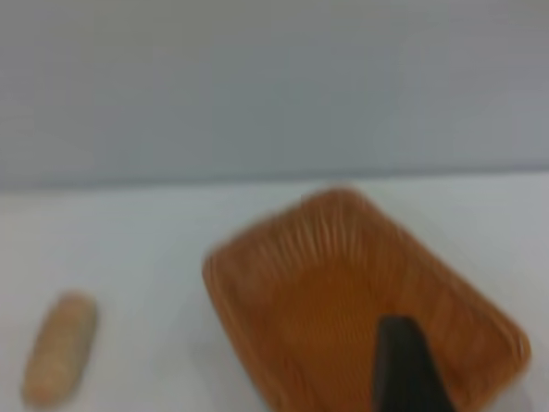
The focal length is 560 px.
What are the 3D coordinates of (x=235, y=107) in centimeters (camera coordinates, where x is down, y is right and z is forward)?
(-12.5, -5.0, 72.0)

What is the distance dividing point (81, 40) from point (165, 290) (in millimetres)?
316

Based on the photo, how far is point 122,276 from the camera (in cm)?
73.5

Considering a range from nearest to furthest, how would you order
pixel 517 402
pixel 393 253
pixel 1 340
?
pixel 517 402 < pixel 393 253 < pixel 1 340

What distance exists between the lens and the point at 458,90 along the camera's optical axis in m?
0.675

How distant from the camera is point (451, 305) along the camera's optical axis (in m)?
0.519

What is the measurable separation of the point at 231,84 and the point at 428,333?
369 mm

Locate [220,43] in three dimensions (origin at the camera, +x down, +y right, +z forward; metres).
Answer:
(-0.189, -0.062, 0.656)

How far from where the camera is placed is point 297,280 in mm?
650

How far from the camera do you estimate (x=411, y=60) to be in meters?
0.652

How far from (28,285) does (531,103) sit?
2.234ft

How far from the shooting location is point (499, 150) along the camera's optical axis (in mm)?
732

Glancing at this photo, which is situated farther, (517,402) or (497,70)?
(497,70)

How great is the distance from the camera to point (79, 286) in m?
0.736

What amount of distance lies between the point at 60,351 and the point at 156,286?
14.8cm

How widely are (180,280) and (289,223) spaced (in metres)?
0.170

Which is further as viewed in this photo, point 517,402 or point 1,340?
point 1,340

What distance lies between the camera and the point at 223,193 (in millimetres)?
816

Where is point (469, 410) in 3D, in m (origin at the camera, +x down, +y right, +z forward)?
(0.150, 0.143, 0.415)

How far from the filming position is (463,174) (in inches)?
29.51

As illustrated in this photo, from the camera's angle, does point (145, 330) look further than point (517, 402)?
Yes

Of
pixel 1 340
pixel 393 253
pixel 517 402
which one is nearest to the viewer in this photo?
pixel 517 402

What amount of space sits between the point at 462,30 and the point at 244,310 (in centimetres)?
38.4
